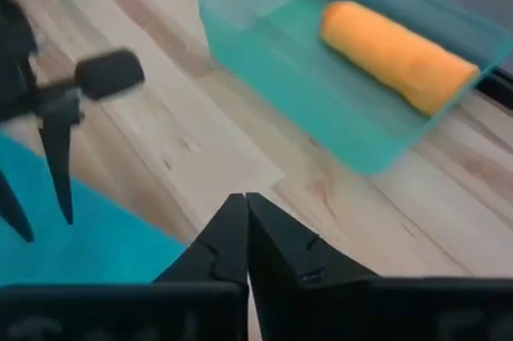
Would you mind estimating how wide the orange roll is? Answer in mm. About 56 millimeters.
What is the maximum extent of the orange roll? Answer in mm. About 157 millimeters.
